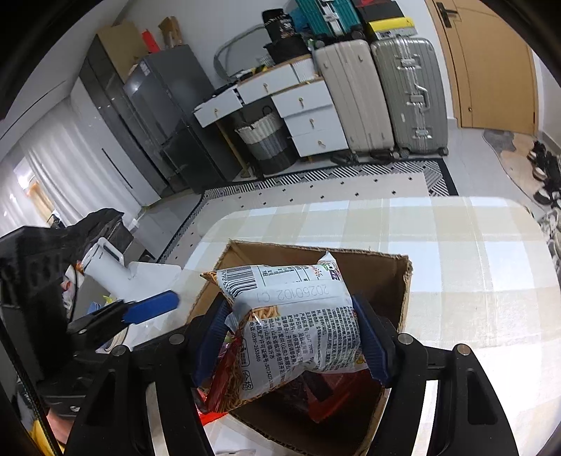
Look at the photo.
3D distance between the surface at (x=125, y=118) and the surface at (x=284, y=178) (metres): 1.78
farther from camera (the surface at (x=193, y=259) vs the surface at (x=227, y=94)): surface at (x=227, y=94)
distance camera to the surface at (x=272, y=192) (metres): 1.42
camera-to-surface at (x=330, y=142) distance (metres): 1.28
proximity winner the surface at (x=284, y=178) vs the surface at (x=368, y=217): surface at (x=368, y=217)
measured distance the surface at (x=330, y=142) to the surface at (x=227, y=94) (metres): 0.76
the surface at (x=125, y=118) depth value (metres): 1.38
